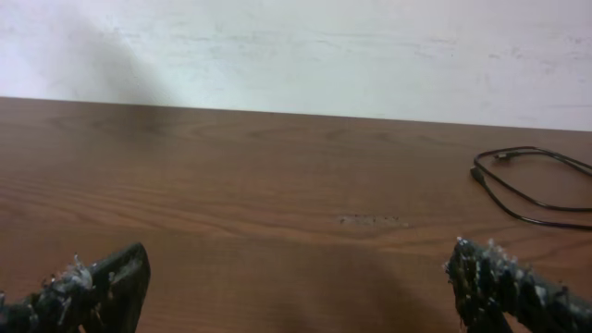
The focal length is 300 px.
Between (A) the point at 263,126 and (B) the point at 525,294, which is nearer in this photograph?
(B) the point at 525,294

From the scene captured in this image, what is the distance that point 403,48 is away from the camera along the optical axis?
1.748ft

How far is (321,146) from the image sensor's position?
0.502 meters

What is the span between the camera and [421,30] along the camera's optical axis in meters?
0.515

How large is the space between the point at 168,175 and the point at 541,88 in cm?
65.8

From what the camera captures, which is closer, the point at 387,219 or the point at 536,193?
the point at 387,219

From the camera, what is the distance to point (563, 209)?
1.215 feet

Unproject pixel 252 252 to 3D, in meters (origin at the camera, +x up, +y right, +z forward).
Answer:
(-0.090, -0.043, 0.311)

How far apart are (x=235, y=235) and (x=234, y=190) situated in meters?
0.082

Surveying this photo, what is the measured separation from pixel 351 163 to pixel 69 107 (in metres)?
0.602

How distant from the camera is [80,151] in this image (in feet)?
1.574

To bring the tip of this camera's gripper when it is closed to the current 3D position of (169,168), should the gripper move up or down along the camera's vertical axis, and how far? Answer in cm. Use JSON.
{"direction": "up", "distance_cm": 3.0}

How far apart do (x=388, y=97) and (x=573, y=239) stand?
35.4cm

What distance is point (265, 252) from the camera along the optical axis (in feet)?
1.017

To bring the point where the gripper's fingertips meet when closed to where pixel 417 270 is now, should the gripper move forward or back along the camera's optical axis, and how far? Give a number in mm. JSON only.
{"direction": "forward", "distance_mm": 198}

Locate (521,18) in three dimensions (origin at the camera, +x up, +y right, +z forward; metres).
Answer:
(0.242, 0.375, 0.488)

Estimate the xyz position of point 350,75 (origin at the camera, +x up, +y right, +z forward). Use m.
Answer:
(0.170, 0.108, 0.569)

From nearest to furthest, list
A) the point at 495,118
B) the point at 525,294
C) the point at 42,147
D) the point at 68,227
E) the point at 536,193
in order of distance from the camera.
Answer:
the point at 525,294 < the point at 68,227 < the point at 536,193 < the point at 42,147 < the point at 495,118

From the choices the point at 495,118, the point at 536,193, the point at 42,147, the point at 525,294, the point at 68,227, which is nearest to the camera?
the point at 525,294

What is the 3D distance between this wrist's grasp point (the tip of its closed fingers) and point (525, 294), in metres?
0.060

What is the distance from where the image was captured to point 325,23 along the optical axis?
1.726 feet

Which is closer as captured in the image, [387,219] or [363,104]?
[387,219]

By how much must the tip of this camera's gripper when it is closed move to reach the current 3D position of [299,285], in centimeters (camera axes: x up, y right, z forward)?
(-7.6, 0.6, 18.3)

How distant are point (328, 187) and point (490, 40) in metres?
0.394

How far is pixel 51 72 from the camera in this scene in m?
0.633

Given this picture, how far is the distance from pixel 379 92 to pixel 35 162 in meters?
0.588

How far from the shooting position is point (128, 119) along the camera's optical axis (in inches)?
22.90
